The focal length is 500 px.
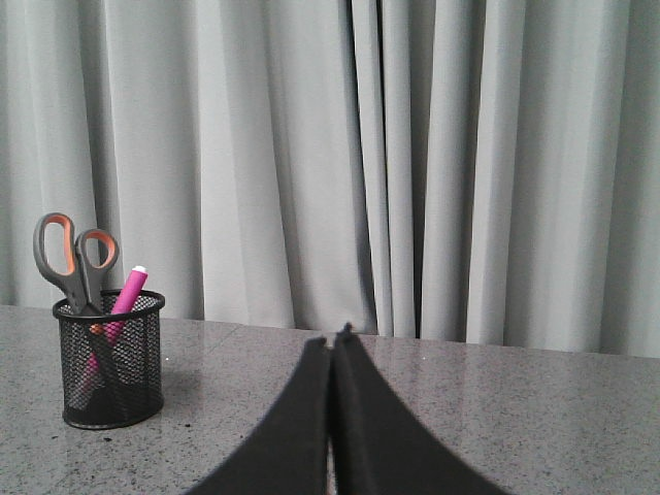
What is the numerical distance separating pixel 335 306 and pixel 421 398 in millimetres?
246

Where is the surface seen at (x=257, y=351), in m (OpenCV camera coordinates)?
(-0.090, 0.134, 0.594)

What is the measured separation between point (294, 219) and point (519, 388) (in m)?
0.356

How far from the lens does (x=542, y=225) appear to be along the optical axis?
2.122 feet

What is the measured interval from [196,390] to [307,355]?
0.424 metres

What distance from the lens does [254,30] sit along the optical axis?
0.652 metres

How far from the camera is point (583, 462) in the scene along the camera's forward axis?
0.383 metres

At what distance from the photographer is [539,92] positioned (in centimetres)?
62.8

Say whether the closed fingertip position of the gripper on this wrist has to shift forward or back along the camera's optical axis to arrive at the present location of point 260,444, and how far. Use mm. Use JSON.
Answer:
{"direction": "back", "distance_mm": 45}

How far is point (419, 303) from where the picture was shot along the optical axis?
0.686m

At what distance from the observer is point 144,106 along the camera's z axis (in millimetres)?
679

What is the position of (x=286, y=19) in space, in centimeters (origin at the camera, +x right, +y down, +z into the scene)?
(-6.3, -28.7, 66.9)

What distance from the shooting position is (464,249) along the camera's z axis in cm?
67.6

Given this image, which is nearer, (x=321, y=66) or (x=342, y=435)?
(x=342, y=435)

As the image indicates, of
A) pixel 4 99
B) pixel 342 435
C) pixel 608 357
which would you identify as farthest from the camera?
pixel 4 99

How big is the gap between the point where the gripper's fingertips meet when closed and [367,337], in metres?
0.547

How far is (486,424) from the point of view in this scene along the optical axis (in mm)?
438

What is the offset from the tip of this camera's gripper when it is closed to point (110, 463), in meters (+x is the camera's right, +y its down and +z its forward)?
(-0.160, 0.130, 0.247)

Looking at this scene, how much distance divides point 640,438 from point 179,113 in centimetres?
63.8

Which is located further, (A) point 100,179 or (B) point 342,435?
(A) point 100,179

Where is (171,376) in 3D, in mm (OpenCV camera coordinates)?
(-165, 143, 518)

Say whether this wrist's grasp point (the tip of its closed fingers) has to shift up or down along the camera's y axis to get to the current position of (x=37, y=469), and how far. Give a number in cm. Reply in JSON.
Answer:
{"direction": "down", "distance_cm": 13.1}

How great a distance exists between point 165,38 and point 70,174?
0.744 feet

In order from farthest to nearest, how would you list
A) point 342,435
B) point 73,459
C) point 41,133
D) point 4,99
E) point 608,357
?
point 4,99
point 41,133
point 608,357
point 73,459
point 342,435

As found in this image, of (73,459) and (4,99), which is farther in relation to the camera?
(4,99)

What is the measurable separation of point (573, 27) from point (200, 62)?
0.459 meters

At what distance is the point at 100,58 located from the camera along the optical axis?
2.303ft
